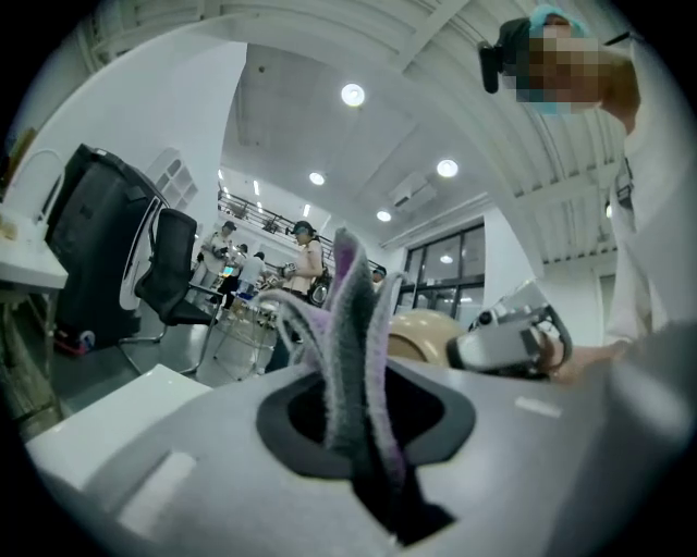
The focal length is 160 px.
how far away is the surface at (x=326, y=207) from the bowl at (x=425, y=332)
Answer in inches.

281.5 inches

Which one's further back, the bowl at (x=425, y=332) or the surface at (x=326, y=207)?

The surface at (x=326, y=207)

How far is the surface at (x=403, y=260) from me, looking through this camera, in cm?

659.4 centimeters

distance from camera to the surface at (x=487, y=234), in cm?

351.7 centimeters

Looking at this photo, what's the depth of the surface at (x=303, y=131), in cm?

409.9 centimeters

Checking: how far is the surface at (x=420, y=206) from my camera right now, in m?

5.629 meters

